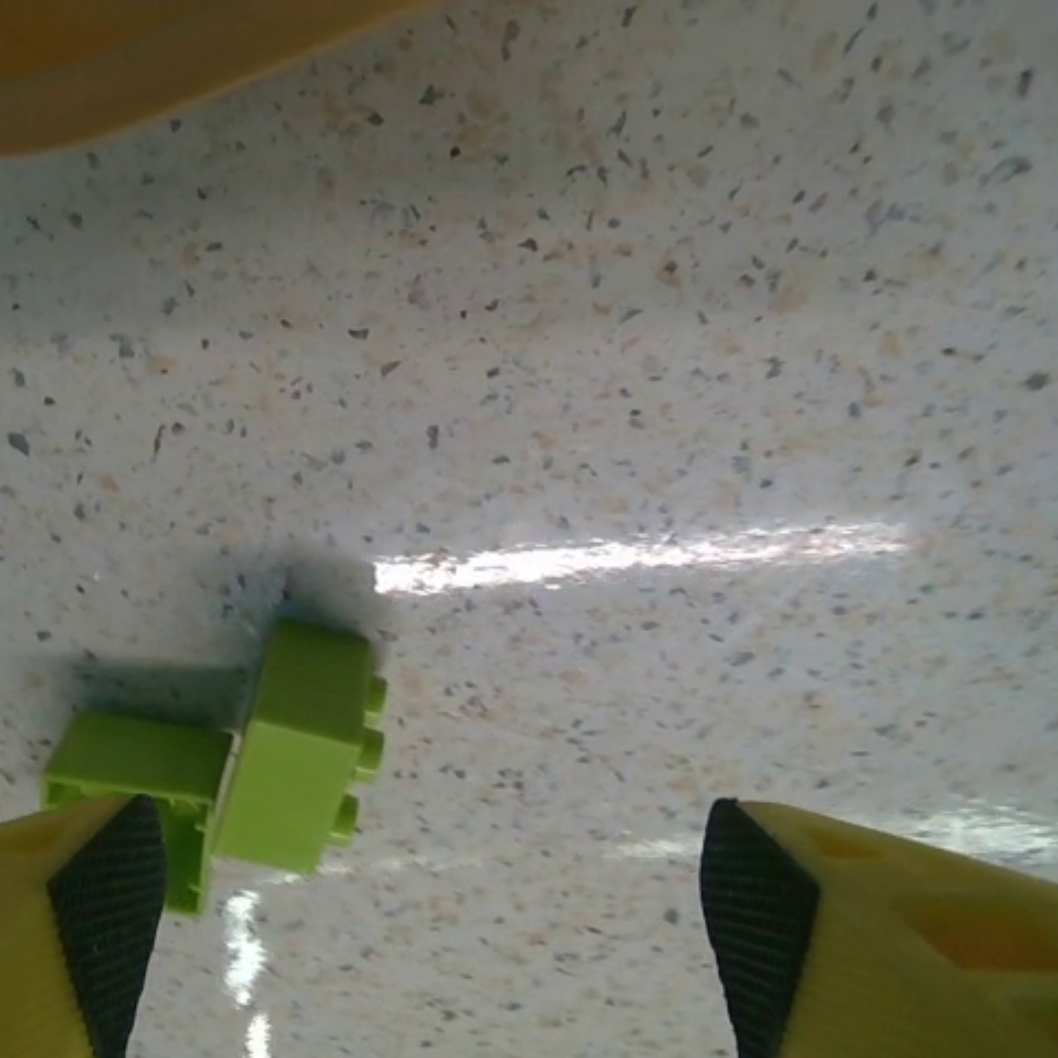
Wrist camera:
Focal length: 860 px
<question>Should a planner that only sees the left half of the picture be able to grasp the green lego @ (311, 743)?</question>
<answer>yes</answer>
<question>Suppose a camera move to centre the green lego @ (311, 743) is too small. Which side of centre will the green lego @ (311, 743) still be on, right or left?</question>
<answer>left</answer>
